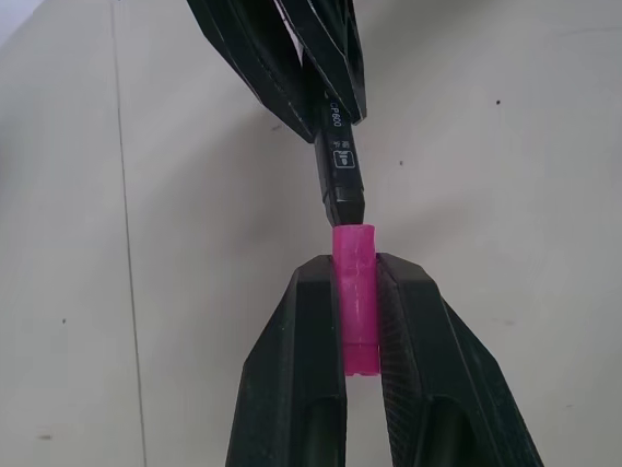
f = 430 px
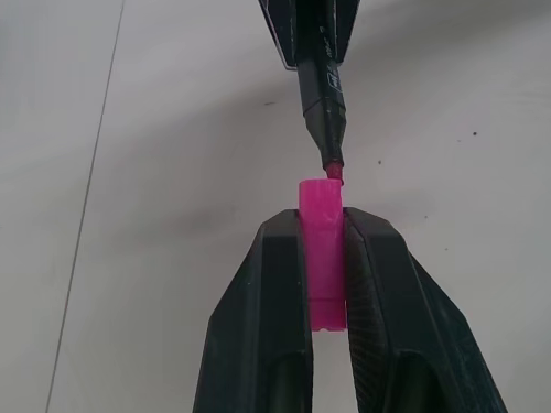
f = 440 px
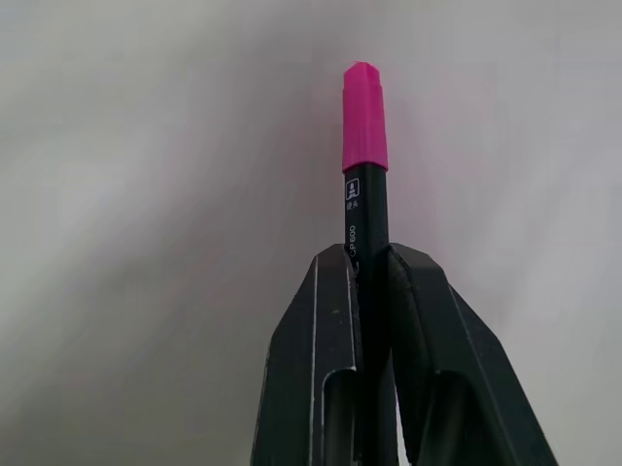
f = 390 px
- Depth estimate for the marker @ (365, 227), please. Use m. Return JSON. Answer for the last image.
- {"result_m": 0.095}
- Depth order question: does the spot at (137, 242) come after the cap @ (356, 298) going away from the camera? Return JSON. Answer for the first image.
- {"result": true}
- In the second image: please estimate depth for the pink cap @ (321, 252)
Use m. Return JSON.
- {"result_m": 0.091}
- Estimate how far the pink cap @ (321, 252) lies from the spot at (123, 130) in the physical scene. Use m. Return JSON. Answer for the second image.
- {"result_m": 0.231}
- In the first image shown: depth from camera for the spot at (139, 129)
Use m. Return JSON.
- {"result_m": 0.305}
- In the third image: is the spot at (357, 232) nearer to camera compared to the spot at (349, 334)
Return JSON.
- {"result": false}
